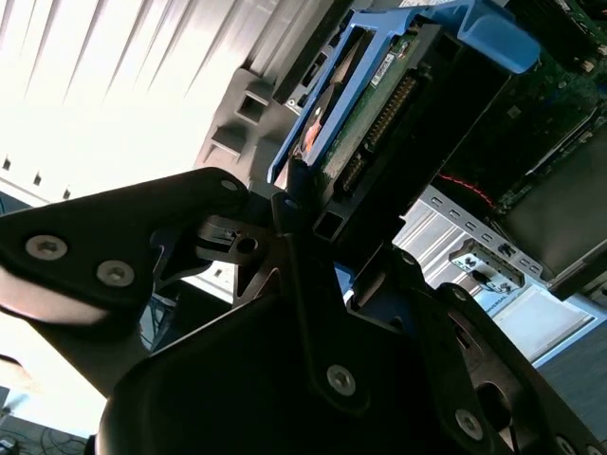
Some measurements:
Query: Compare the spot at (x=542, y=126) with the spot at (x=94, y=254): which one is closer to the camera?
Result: The spot at (x=94, y=254)
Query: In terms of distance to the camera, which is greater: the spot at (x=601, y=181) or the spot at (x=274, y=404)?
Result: The spot at (x=601, y=181)
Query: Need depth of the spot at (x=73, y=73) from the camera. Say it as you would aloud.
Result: Forty-four centimetres
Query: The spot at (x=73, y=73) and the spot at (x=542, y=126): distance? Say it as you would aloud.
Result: Fifty-four centimetres
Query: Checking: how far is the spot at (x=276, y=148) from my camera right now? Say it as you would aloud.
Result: Forty-six centimetres
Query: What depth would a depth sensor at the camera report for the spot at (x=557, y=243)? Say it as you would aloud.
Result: Forty-one centimetres
